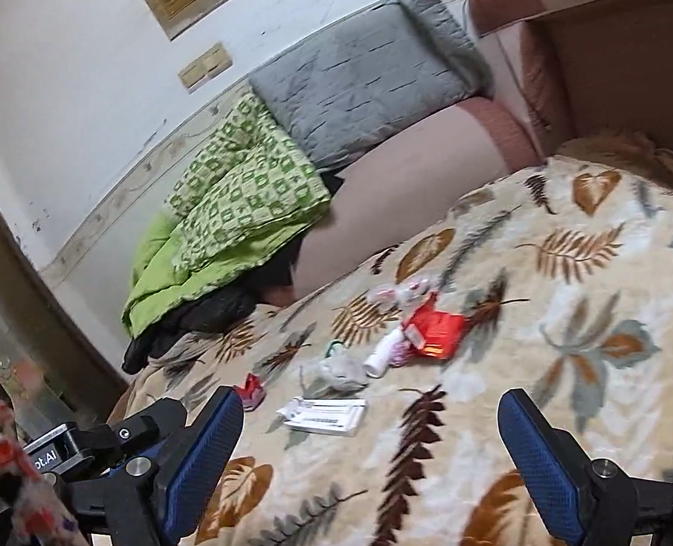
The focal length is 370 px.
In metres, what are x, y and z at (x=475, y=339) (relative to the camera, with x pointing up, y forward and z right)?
(-0.083, 0.428, 0.173)

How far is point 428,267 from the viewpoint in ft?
2.13

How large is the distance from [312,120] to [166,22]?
2.225 feet

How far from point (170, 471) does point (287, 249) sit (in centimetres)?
83.1

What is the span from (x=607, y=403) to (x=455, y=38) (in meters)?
0.88

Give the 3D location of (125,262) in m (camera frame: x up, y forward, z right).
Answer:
(0.049, 1.215, -0.799)

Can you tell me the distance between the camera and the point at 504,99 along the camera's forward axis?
2.667 ft

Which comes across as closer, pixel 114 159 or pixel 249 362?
pixel 249 362

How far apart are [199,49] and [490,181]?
3.157 feet

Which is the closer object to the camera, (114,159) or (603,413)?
(603,413)

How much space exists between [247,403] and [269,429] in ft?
0.26

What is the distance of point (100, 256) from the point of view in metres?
1.21

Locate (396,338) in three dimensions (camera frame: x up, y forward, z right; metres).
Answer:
(-0.093, 0.505, 0.084)

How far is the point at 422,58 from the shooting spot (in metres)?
0.84

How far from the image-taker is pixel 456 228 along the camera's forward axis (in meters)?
0.71

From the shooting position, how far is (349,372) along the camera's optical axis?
18.25 inches

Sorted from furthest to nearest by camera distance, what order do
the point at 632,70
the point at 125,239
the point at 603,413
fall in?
1. the point at 125,239
2. the point at 632,70
3. the point at 603,413

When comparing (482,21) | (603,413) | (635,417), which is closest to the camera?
(635,417)

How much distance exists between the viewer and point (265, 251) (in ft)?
2.91

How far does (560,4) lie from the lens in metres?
0.49

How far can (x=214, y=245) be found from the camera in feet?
2.88

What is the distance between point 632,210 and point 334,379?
51.3 cm
